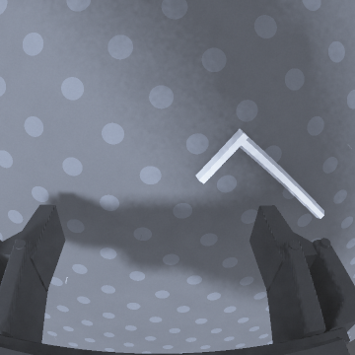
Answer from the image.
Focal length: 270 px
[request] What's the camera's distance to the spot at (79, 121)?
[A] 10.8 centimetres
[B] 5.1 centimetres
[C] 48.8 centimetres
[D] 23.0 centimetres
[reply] [A]
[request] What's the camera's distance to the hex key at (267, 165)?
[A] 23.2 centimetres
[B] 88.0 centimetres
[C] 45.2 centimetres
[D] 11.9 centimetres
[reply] [D]
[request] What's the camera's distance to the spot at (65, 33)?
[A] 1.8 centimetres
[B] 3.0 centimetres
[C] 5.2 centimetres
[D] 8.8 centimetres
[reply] [D]
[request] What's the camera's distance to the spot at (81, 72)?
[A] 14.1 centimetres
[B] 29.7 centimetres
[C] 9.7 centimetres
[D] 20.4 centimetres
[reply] [C]
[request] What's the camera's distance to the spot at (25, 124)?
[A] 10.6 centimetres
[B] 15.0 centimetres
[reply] [A]
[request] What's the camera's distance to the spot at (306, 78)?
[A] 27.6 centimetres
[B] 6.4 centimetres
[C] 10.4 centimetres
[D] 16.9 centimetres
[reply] [C]
